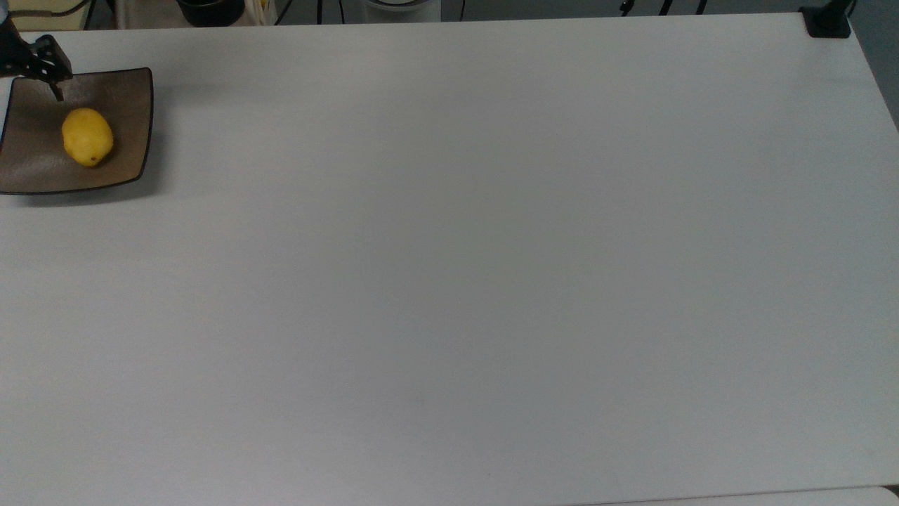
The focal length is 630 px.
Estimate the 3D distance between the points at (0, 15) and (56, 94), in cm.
16.2
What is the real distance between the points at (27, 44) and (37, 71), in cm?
3.6
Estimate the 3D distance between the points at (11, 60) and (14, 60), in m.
0.003
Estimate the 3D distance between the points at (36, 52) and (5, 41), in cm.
5.5
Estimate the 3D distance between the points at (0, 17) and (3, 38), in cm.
3.3
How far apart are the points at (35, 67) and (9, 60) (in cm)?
3.5
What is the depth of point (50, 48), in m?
0.800
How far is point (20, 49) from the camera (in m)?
0.786
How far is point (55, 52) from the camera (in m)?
0.809
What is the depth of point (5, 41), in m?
0.750
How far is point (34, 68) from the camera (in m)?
0.825
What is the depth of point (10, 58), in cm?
79.1
